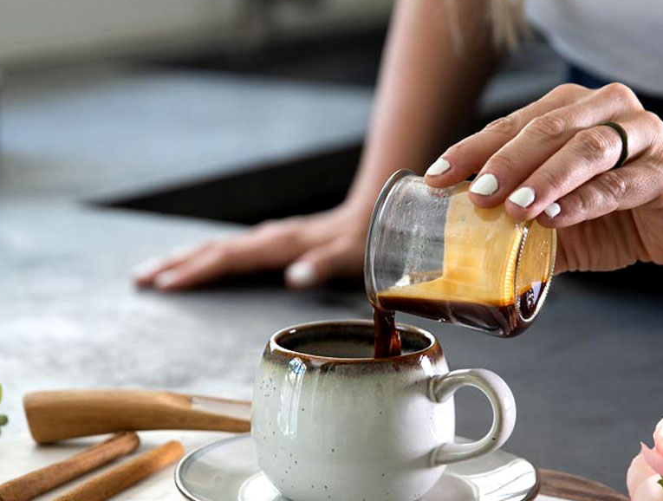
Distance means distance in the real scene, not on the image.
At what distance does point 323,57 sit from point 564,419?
2.38 metres

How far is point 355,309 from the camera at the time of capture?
143 centimetres

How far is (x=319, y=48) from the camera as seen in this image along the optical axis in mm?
3518

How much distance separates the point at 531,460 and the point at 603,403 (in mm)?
161

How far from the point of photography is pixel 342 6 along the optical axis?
3.91m

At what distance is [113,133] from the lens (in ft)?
7.49

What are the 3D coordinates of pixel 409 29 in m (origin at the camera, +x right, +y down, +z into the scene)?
(0.09, -0.25, 1.67)

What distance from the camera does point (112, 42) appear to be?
10.3 ft

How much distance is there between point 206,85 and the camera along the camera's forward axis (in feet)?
9.04

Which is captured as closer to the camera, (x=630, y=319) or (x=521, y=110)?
(x=521, y=110)

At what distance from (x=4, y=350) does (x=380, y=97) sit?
0.63 meters

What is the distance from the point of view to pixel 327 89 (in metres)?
2.78

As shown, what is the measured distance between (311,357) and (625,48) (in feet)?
2.62

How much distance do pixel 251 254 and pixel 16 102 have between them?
1.18 m

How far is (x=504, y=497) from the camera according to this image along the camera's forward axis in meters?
0.81

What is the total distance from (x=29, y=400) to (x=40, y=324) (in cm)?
38

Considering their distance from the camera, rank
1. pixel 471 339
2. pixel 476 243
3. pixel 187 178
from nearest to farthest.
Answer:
pixel 476 243
pixel 471 339
pixel 187 178

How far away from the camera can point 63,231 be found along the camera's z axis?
1715mm

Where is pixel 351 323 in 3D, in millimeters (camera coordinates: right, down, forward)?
(12, 43, 853)

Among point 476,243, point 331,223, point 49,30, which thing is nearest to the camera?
point 476,243

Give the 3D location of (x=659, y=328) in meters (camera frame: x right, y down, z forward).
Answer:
(0.30, 0.07, 1.35)

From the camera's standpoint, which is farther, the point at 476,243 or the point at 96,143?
the point at 96,143

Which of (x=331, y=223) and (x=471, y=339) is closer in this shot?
(x=471, y=339)
